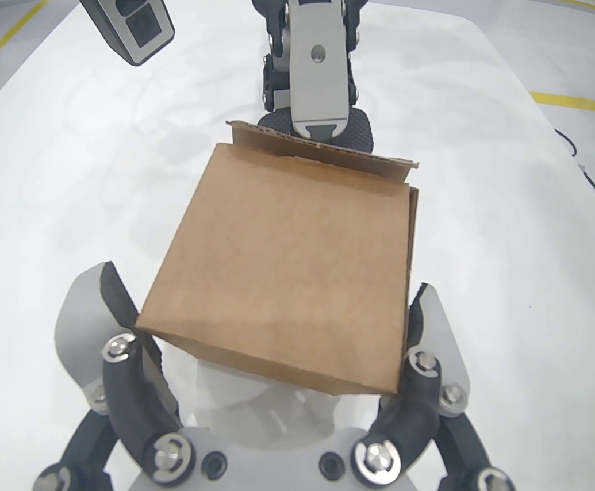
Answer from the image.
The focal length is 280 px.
**Question:** From the camera, how far is the brown cardboard carton at column 288, row 273? A rough figure will do.
**Answer:** about 9 centimeters

**Question:** How far into the scene is the point at column 288, row 79, counting from the camera? A rough figure will do.
**Answer:** about 16 centimeters

**Question:** Is the point at column 262, row 387 in excess of 30 centimeters from the lens? (yes/no)
**Answer:** no

**Question:** What distance separates the point at column 156, row 381 from the camera? A rough figure will do.
**Answer:** about 7 centimeters

**Question:** Verify: the point at column 241, row 16 has smaller depth from the camera than the point at column 217, row 247. (yes/no)
**Answer:** no

**Question:** What's the distance to the point at column 431, row 315 from the camera position? A rough figure will do.
**Answer:** about 10 centimeters

**Question:** What distance separates the point at column 295, row 427 from the camera? A rough figure will do.
**Answer:** about 13 centimeters

